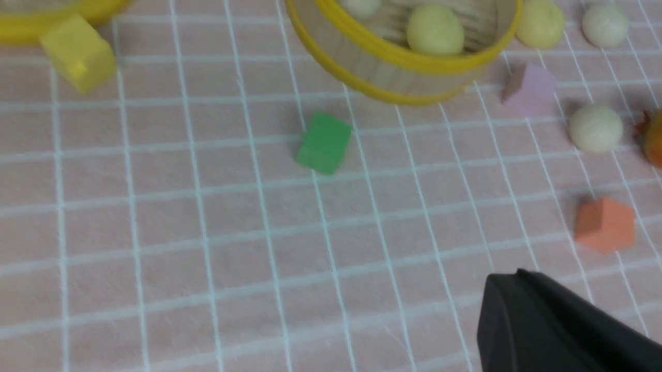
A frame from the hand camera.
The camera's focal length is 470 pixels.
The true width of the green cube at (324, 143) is 1.5 in.
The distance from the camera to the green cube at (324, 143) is 15.4 in.
